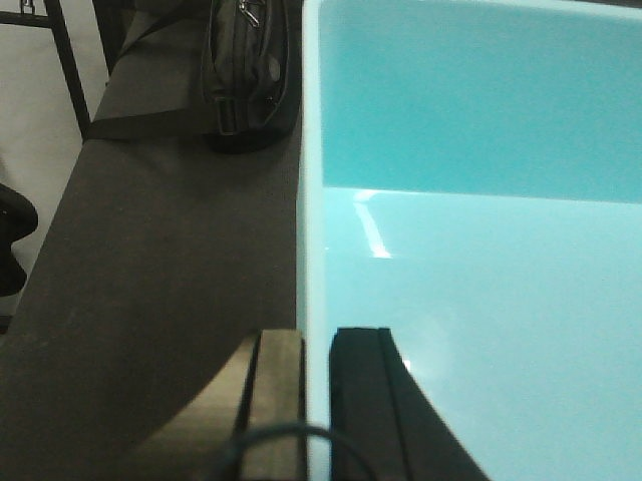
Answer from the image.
Question: Would the blue bin at column 471, row 110 be farther from the viewpoint than the dark textured belt at column 151, row 282? (Y/N)
Answer: N.

Question: Depth to the spot at pixel column 457, row 288, please. Reply in plain English.
Answer: Approximately 217 millimeters.

Question: Measure the straight-line distance from the spot at pixel column 219, row 349 to the blue bin at column 471, row 110. Reply in plain English.
Answer: Straight line: 464 millimeters.

Question: What's the as-the-crow-flies distance from the spot at pixel column 389, row 414 to the dark textured belt at column 151, row 282? Reply in plain English.
Answer: Just about 469 millimeters.

Question: Given the spot at pixel column 346, row 255 and the spot at pixel column 206, row 284, return the one closer to the camera. Reply in plain English.
Answer: Pretty sure it's the spot at pixel column 346, row 255.

